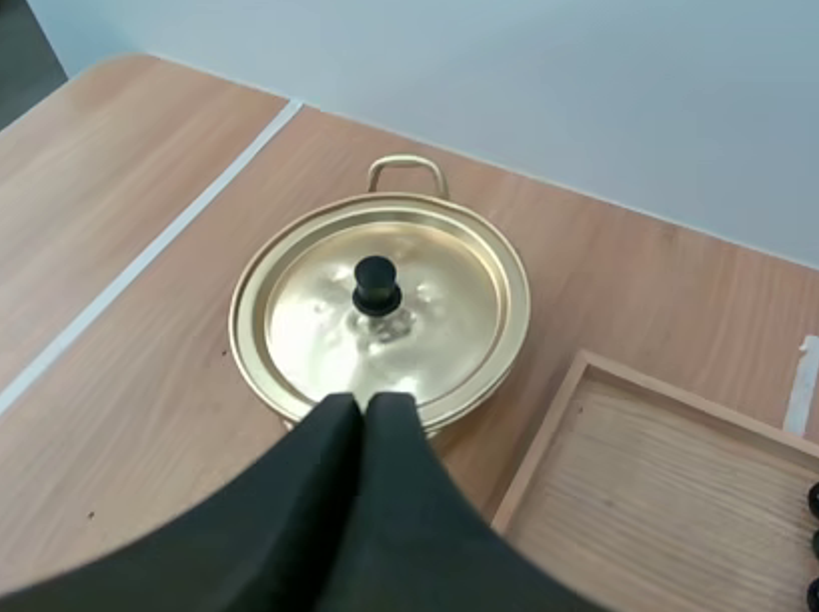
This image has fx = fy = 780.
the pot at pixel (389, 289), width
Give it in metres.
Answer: 0.167 metres
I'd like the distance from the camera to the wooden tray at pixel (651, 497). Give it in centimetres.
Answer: 42.7 centimetres
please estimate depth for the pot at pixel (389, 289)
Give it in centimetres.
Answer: 42.3 centimetres
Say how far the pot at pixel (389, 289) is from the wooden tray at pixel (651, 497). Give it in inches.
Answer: 7.3 inches
